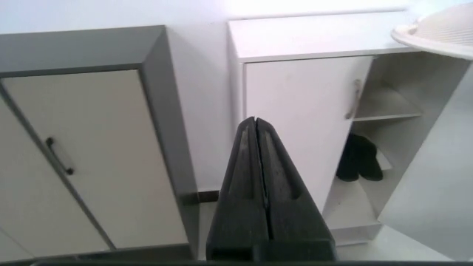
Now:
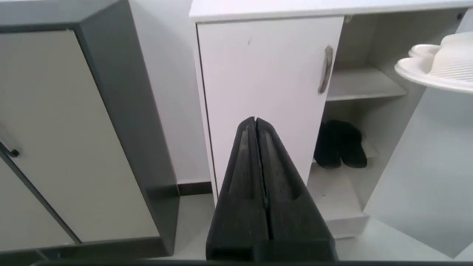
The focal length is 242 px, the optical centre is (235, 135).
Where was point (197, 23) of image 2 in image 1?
[246, 63]
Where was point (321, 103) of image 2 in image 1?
[346, 127]
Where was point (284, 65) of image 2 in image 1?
[317, 96]
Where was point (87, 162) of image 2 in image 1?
[132, 178]
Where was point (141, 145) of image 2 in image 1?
[177, 161]
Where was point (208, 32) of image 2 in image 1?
[255, 69]
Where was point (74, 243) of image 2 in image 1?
[109, 249]
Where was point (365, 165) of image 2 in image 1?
[381, 177]
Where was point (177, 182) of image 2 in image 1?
[198, 189]
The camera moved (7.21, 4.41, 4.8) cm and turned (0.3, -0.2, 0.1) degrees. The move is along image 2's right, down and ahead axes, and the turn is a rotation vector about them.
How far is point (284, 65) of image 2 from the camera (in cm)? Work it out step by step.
Same point in image 1: (317, 96)
Lens distortion: small
Corrected for the turn = (317, 96) rotated by (-0.3, 0.2, -0.1) degrees = (318, 97)
Disparity in x = 318 - 284 = 34 px
Pixels from centre = 318 - 235 = 83 px
Depth = (focal length * move right - pixels from centre * move ahead) / disparity = (242 * 7.21 - 83 * 4.8) / 34 = (1744.82 - 398.4) / 34 = 1346.42 / 34 = 39.6 cm
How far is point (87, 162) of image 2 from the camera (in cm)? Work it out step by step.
Same point in image 1: (132, 178)
Lens distortion: small
Corrected for the turn = (132, 178) rotated by (-0.3, 0.2, -0.1) degrees = (133, 179)
Disparity in x = 133 - 87 = 46 px
Pixels from centre = 133 - 235 = -102 px
Depth = (focal length * move right - pixels from centre * move ahead) / disparity = (242 * 7.21 - (-102) * 4.8) / 46 = (1744.82 - (-489.6)) / 46 = 2234.42 / 46 = 48.6 cm
